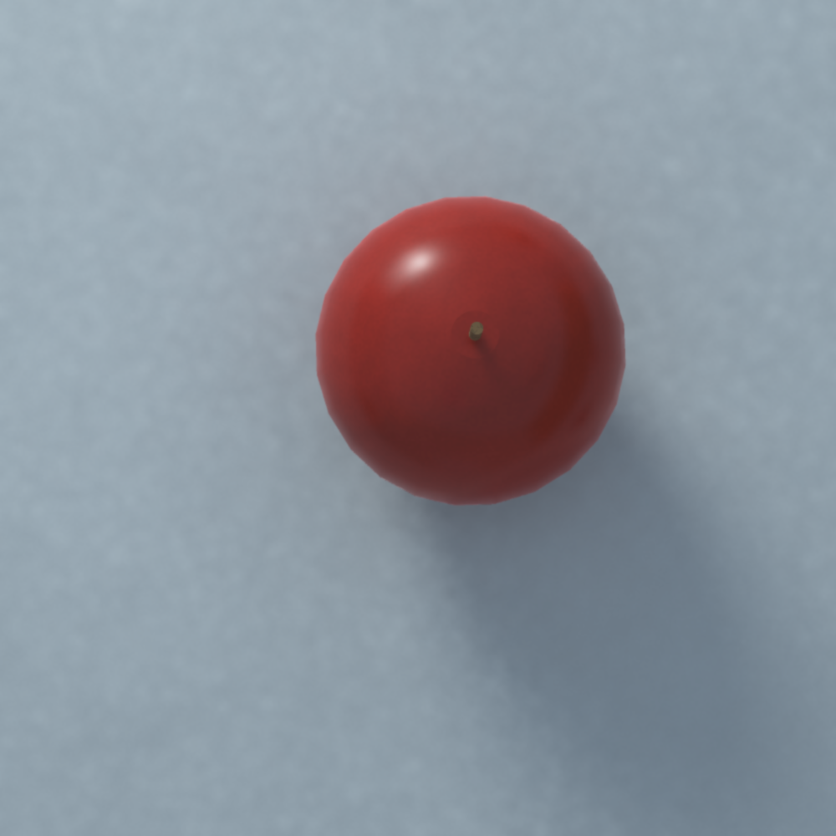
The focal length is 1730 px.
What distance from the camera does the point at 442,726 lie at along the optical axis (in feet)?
1.327

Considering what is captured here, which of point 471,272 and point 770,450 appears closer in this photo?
point 471,272

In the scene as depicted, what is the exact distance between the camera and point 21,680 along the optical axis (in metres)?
0.405

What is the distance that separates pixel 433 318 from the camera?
349mm

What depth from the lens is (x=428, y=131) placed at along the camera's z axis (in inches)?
16.32

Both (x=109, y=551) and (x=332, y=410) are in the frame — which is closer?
(x=332, y=410)

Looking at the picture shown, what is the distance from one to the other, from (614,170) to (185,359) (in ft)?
0.366

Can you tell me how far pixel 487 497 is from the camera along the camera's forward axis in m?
0.368

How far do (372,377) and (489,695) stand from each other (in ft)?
0.305

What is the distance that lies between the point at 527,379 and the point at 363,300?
1.49 inches

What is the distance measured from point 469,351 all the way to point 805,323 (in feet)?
0.341

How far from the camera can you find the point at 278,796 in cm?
40.3

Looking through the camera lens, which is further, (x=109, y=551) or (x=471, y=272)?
(x=109, y=551)

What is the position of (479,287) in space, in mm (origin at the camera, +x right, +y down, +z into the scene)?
(12, -26, 350)

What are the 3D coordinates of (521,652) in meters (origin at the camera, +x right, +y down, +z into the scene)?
(0.024, 0.055, 0.406)

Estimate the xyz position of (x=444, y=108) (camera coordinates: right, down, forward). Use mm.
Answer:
(6, -74, 415)

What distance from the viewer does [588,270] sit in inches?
14.32

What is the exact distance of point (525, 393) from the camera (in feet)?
1.149

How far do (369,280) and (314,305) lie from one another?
0.182 ft

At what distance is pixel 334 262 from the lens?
412 millimetres

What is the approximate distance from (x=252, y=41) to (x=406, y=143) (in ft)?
0.147
